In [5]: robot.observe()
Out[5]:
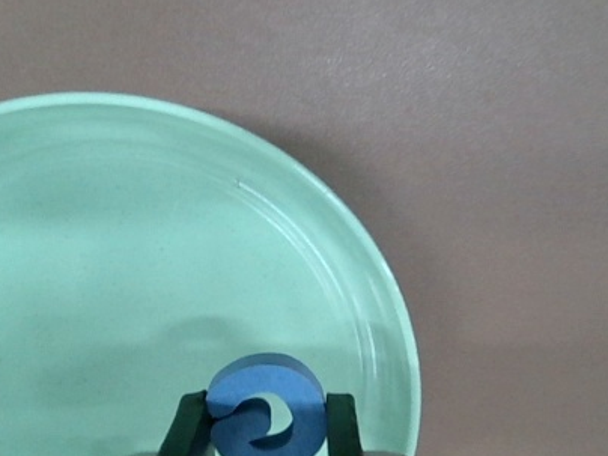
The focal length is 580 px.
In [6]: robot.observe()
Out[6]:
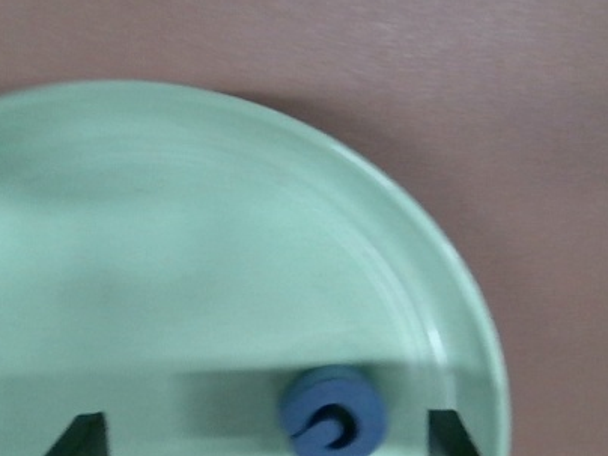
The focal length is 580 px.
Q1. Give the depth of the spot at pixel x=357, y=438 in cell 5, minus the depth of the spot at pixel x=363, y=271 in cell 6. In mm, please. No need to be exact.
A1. -26 mm.

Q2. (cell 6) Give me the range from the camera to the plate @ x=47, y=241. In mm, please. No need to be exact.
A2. 159 mm.

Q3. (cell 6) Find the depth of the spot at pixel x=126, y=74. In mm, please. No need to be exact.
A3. 155 mm.

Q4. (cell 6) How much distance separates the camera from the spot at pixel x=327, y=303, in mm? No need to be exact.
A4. 167 mm.

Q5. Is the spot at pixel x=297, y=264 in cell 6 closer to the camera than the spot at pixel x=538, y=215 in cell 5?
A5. Yes.

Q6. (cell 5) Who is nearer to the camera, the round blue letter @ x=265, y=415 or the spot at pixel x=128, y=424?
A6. The round blue letter @ x=265, y=415.

